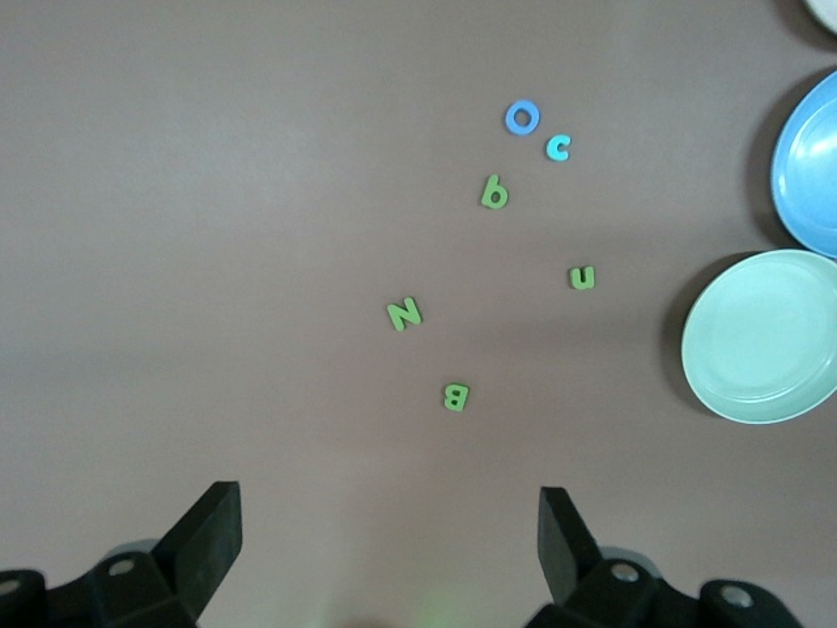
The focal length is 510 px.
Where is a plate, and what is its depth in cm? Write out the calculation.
Pixel: (760, 334)
Edges: (759, 254), (759, 423)
Size in pixels = 423 - 254 = 169 px
Physical size: about 19.4 cm
Distance from the camera = focal length * physical size / size in pixels = 510 * 19.4 / 169 = 58.5 cm
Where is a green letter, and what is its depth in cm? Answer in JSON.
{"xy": [495, 196], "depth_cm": 53.9}
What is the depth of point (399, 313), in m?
0.57
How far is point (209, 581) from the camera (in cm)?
12.9
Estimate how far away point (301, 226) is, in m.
0.55
